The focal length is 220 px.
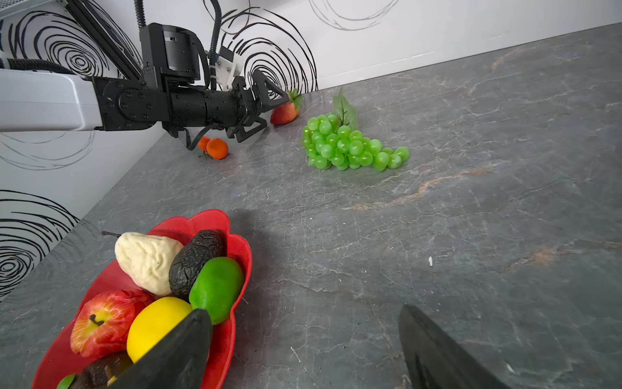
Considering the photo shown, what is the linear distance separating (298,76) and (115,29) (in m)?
0.575

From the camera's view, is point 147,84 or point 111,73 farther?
point 111,73

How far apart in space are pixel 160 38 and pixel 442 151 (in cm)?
40.5

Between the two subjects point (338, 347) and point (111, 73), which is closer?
point (338, 347)

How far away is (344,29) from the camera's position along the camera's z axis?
0.466 meters

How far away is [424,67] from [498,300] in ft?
1.334

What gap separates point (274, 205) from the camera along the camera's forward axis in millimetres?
336

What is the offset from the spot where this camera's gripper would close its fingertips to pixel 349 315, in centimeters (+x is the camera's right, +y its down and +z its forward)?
(4.5, 5.9, 11.3)

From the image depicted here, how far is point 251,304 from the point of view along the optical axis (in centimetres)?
24.9

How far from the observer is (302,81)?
0.575 m

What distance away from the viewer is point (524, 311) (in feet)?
0.549

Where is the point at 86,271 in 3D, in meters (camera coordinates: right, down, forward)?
(-0.405, 0.136, 0.404)

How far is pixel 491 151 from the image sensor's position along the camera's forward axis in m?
0.261

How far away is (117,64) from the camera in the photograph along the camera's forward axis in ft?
2.200

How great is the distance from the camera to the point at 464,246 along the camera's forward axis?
0.209m

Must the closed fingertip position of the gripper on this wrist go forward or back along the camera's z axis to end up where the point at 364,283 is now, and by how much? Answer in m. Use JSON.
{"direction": "forward", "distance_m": 0.126}

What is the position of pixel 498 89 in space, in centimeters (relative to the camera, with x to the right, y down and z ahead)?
(28.7, -14.2, 32.0)

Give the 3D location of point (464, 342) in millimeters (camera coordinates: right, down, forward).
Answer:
(125, 108, 169)

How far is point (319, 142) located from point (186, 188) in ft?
1.041

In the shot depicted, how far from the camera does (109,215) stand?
51.0 centimetres

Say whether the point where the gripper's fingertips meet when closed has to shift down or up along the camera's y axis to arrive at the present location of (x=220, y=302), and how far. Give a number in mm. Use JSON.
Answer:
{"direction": "down", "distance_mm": 45}

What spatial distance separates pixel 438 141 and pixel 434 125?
0.035m

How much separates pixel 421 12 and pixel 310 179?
37.1 cm

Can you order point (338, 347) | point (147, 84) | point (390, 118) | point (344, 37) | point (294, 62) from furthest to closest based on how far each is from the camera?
1. point (294, 62)
2. point (344, 37)
3. point (390, 118)
4. point (147, 84)
5. point (338, 347)

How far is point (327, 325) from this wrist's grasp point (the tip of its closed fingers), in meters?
0.135

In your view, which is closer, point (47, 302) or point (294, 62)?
point (47, 302)

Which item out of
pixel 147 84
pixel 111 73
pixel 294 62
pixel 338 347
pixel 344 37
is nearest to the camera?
pixel 338 347
